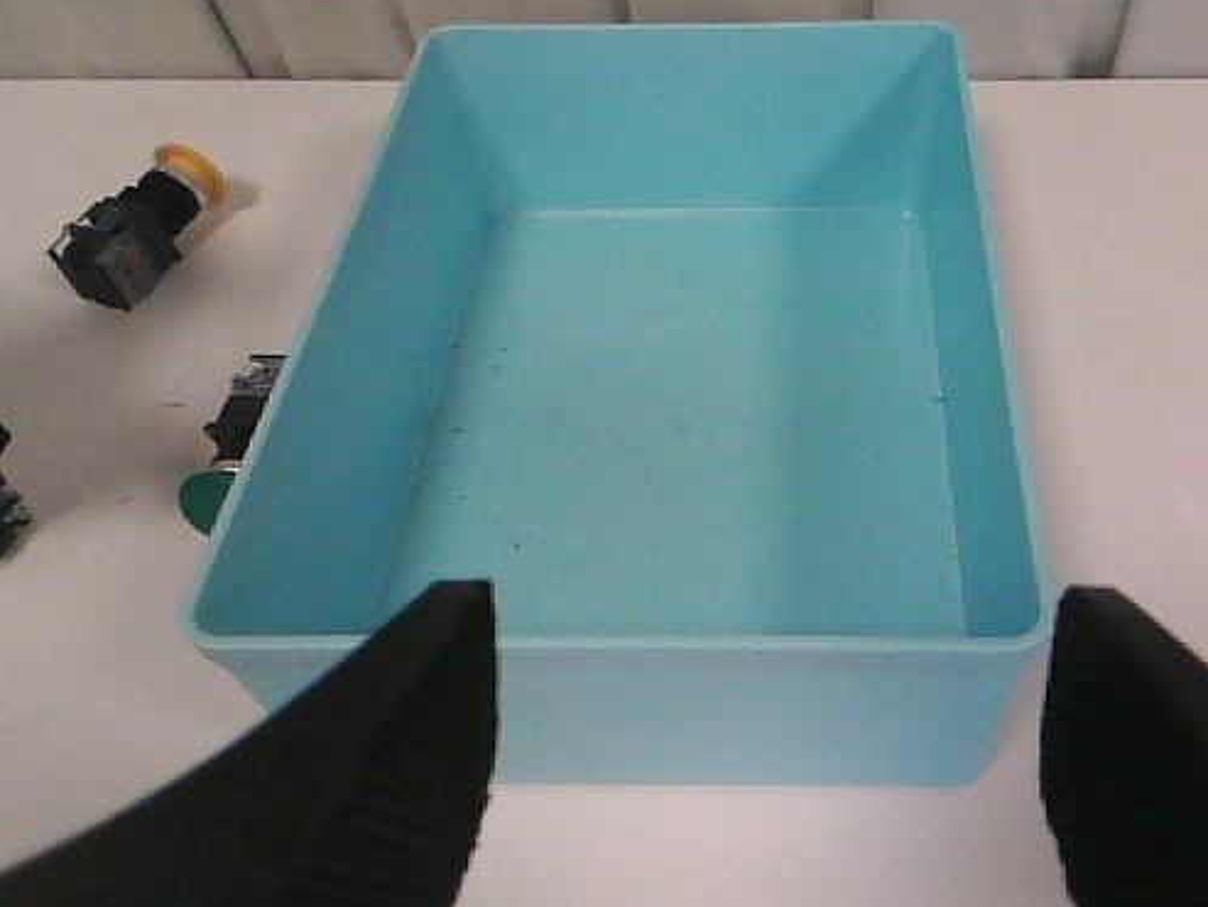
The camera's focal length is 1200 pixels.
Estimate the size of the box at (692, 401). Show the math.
Actual size ≈ 23.5 cm
Opposite edges: (274, 398), (1012, 404)
Apparent size = √((1012 - 274)² + (404 - 398)²) = 738 px
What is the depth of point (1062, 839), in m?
0.112
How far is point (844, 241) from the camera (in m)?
0.582
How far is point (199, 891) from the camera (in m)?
0.064
